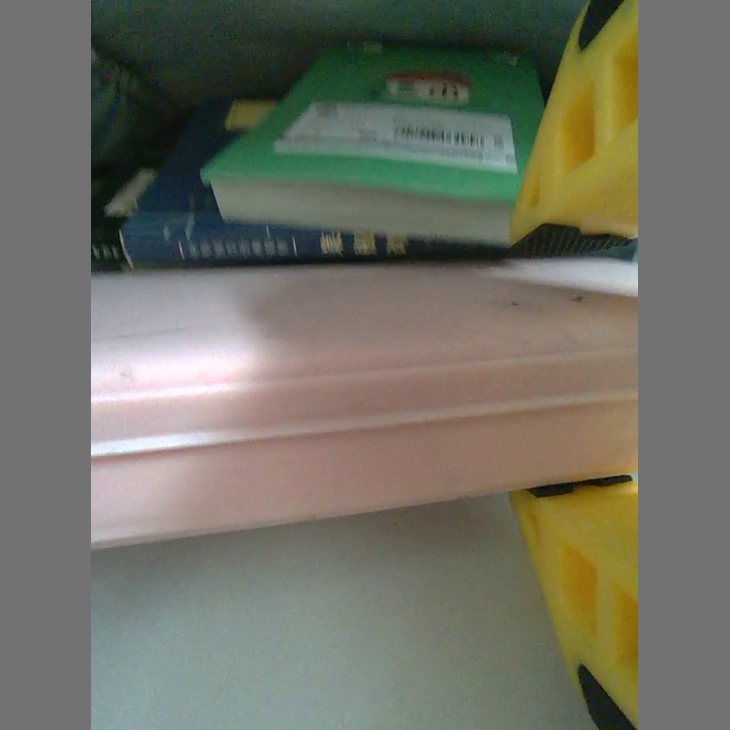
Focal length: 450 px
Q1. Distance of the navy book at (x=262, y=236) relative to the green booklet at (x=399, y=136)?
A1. 4.8cm or so.

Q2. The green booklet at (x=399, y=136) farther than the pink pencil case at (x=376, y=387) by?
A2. Looks like 6.0cm.

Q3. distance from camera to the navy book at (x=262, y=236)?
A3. Somewhere near 12.0cm.

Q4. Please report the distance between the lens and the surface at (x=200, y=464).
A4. Roughly 6.3cm.

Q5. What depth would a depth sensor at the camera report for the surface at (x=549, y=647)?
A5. I'd say 10.2cm.

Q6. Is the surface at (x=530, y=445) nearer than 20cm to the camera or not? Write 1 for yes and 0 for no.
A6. 1

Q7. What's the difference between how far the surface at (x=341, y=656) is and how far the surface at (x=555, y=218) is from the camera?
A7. The surface at (x=341, y=656) sits 2.8cm further back.

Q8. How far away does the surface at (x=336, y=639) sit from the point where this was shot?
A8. Around 10.4cm.

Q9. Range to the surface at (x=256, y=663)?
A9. About 10.0cm from the camera.

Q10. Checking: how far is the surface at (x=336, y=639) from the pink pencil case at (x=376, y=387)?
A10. That's roughly 7.2cm.

